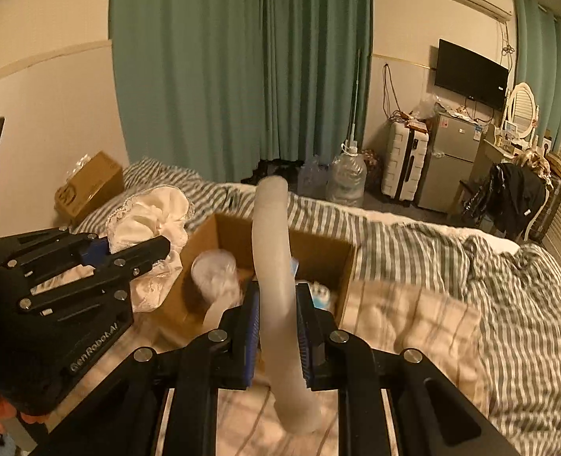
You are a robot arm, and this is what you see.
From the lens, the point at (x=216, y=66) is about 1.231 meters away.
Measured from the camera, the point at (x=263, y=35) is 1.649 meters away.
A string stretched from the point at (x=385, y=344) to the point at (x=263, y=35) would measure 2.314 meters.
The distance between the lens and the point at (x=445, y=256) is 0.401 meters.
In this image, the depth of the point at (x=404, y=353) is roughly 0.064 meters.
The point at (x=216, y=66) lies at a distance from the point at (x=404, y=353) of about 1.618 meters.
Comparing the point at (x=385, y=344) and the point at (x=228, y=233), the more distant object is the point at (x=228, y=233).
